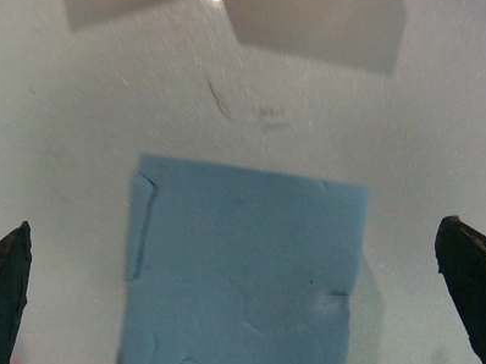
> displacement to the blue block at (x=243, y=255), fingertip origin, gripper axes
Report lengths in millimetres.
To bring the fingertips to the blue block at (x=243, y=255), the gripper must move 9 millimetres right, 15 millimetres down and 9 millimetres forward.
